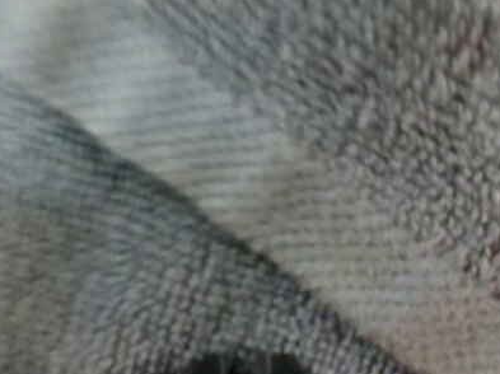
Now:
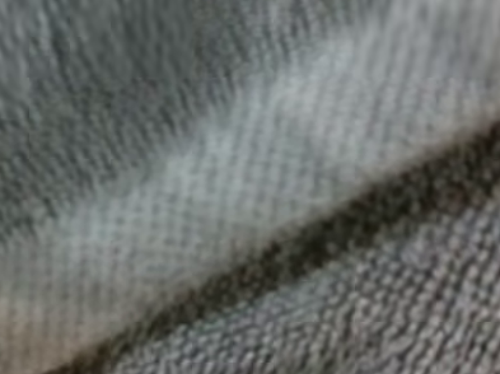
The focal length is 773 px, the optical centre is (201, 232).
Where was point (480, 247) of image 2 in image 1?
out of view
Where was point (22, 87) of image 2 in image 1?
out of view
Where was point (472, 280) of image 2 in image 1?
out of view
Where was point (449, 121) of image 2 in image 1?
out of view
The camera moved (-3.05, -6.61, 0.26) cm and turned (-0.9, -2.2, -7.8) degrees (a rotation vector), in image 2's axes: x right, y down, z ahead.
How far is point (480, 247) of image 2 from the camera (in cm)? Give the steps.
In image 1: out of view, so can't triangulate
Estimated depth ≈ 10.6 cm
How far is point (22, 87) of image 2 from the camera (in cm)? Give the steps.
In image 1: out of view, so can't triangulate
Estimated depth ≈ 11.1 cm
